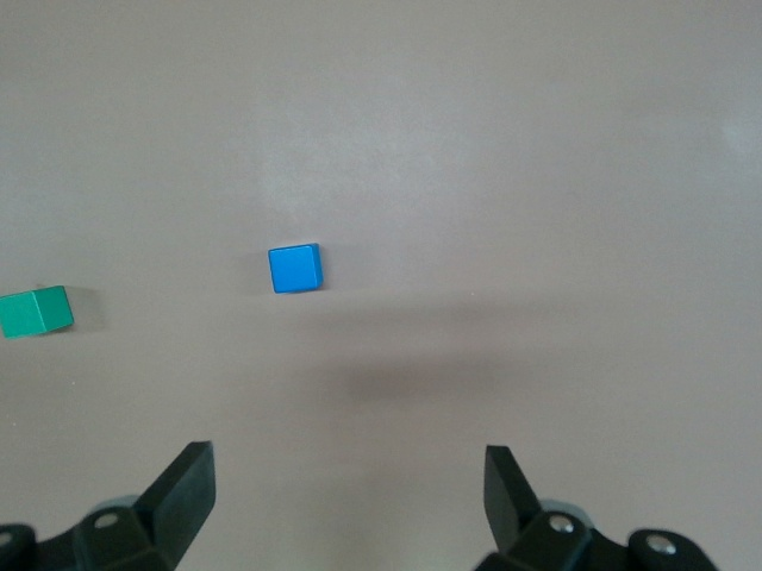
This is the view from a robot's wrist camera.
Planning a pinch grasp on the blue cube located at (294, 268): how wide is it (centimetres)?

Approx. 5.6 centimetres

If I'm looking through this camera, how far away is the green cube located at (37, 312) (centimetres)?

Approx. 52.4 centimetres

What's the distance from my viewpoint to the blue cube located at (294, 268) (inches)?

Approx. 20.3 inches

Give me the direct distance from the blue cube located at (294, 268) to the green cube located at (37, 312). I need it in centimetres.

Approx. 30.3 centimetres

